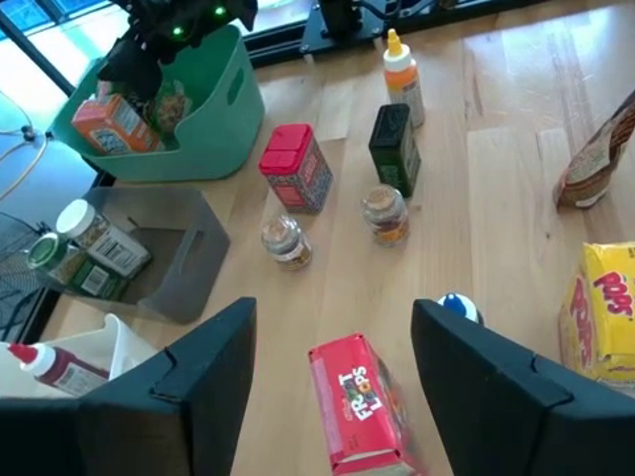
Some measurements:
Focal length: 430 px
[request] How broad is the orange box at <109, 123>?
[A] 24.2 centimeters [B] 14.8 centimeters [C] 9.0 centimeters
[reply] C
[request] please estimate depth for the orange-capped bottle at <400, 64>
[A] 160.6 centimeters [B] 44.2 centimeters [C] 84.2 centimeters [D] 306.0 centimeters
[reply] B
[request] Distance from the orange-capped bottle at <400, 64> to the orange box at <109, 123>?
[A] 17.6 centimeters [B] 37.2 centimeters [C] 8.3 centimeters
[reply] B
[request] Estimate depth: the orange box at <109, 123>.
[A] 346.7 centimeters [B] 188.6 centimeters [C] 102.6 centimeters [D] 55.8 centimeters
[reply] D
